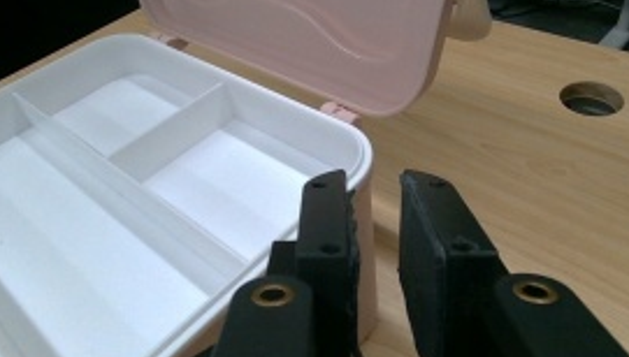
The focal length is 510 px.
camera-nearest of the spot at 393,337 and the spot at 272,96	The spot at 272,96.
the spot at 593,28 z distance from camera	1.70 m.
lens-to-spot at 45,47 distance	0.79 m.
the spot at 142,156 to the spot at 407,339 straight line	0.18 m.
the spot at 272,96 to the spot at 45,47 straight line	0.69 m.
farther from camera (the spot at 502,323 vs the spot at 142,156)	The spot at 142,156.
the spot at 407,339 camera range	0.29 m.
